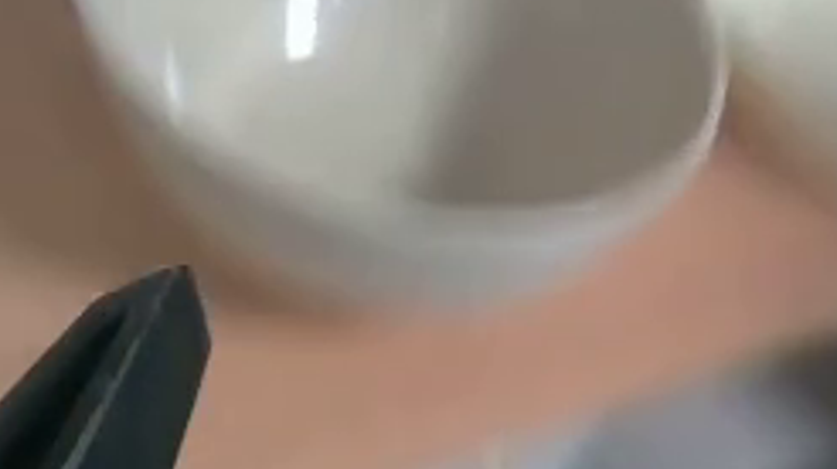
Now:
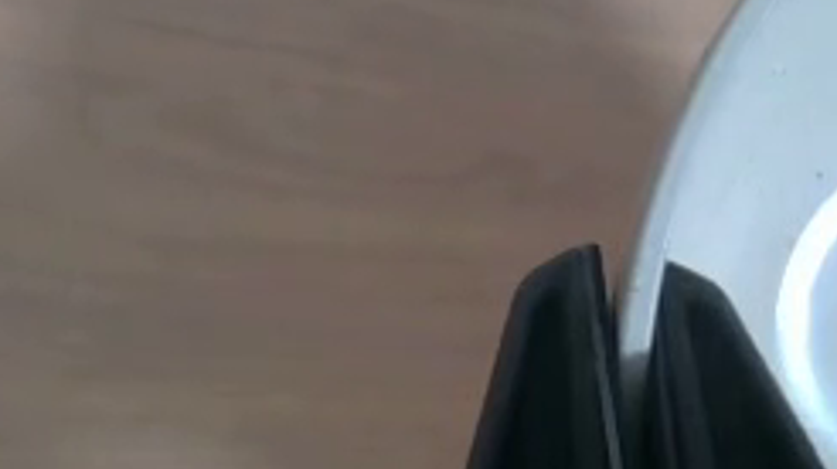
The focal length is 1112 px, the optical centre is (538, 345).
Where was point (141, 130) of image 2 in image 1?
out of view
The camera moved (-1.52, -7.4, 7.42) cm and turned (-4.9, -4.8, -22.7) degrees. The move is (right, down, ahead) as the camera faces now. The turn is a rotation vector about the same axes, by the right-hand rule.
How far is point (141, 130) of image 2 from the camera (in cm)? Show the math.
In image 1: out of view, so can't triangulate
Estimated depth ≈ 15.6 cm
